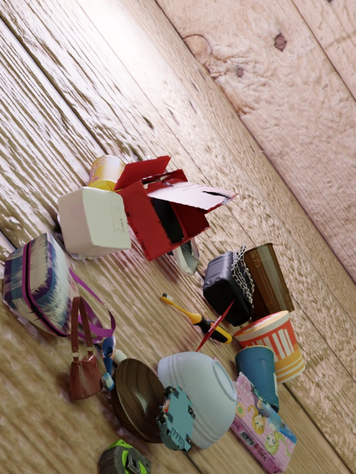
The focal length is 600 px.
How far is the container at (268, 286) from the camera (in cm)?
143.8
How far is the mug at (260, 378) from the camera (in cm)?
115.4
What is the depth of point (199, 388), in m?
0.875
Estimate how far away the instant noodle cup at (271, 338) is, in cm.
126.6
